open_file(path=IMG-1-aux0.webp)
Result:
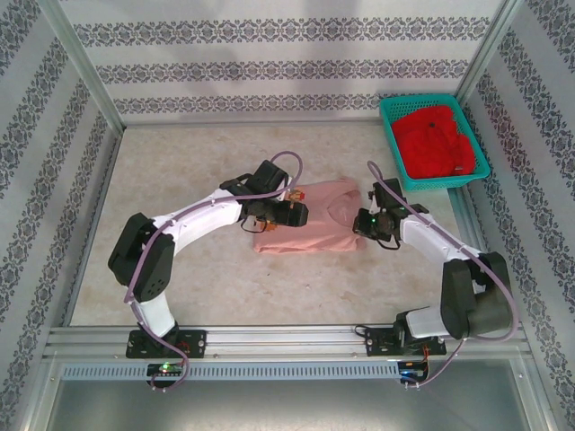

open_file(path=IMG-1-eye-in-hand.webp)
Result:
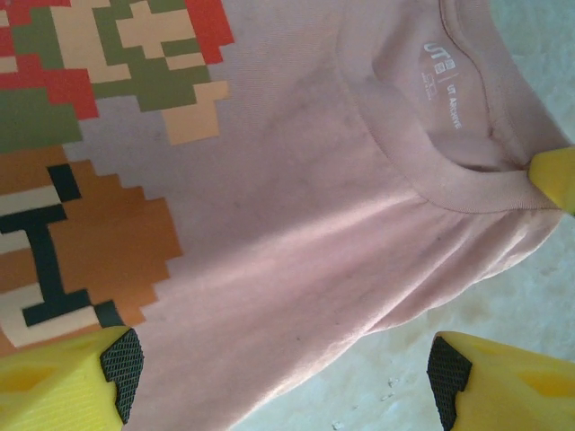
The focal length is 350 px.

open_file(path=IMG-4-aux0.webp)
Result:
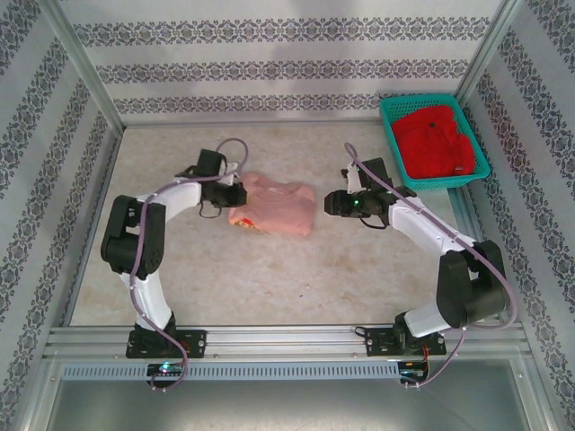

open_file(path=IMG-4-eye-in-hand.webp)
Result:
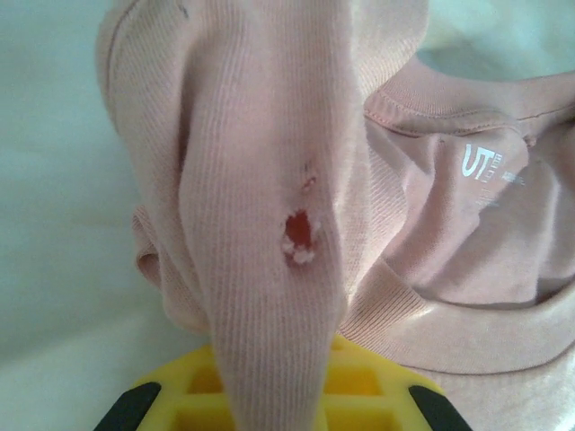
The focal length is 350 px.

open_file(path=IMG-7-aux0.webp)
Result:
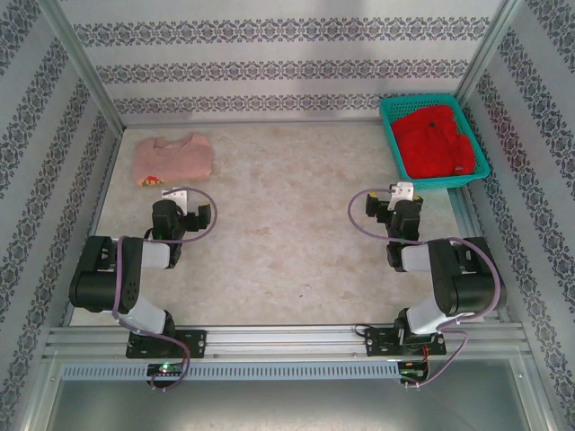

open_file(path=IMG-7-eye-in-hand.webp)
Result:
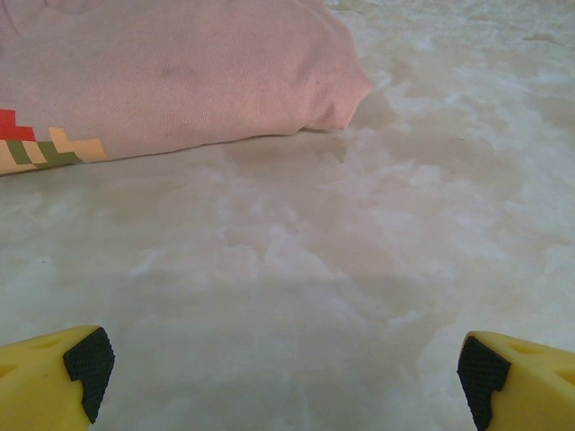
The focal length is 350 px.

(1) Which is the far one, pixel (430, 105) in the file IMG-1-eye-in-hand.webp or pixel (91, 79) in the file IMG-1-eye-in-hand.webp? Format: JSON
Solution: {"result": "pixel (430, 105) in the file IMG-1-eye-in-hand.webp"}
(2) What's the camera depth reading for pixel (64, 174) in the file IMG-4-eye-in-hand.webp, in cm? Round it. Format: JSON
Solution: {"result_cm": 11}
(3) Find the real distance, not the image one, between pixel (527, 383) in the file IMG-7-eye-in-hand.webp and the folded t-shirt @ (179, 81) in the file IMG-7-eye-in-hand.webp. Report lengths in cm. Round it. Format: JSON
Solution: {"result_cm": 17}
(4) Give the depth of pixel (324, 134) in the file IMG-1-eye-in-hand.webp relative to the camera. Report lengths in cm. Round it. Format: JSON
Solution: {"result_cm": 18}
